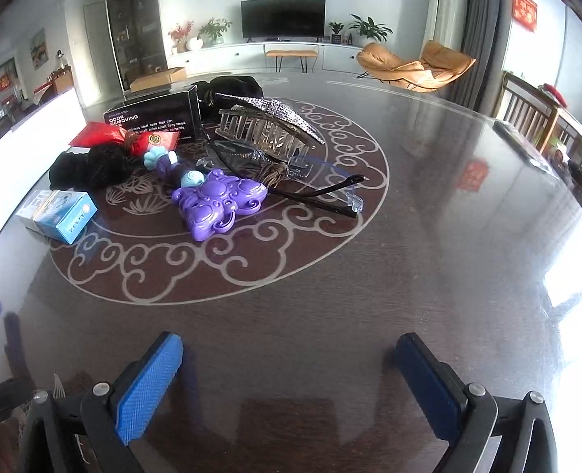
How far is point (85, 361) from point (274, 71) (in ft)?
9.894

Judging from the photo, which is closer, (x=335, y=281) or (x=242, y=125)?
(x=335, y=281)

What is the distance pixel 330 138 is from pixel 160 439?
10.36 inches

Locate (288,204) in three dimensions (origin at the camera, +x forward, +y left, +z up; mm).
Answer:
(167, 1, 21)

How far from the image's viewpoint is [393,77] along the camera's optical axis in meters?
1.371

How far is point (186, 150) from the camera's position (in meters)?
0.222

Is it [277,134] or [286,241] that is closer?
[286,241]

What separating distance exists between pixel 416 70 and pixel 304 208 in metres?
1.696

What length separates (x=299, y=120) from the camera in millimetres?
169

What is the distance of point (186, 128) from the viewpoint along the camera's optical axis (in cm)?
21.9

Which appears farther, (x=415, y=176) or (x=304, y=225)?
(x=415, y=176)

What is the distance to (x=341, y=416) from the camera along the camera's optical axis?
8.4 centimetres

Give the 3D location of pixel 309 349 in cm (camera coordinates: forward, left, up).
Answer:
(10.5, -0.8, -5.0)

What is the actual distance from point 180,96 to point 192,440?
257 millimetres

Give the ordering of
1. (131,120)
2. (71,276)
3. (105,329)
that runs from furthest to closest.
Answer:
(131,120) > (71,276) > (105,329)

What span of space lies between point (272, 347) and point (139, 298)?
78mm

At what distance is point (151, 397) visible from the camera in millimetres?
67

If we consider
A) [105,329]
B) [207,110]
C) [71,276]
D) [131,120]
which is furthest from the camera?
[207,110]

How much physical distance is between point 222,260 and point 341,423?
10.3 cm

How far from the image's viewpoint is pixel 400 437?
0.075 m

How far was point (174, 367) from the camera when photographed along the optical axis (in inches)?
3.53

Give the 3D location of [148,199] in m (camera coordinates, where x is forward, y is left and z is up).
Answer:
(0.174, 0.111, 0.032)

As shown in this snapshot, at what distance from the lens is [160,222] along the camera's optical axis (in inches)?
6.16
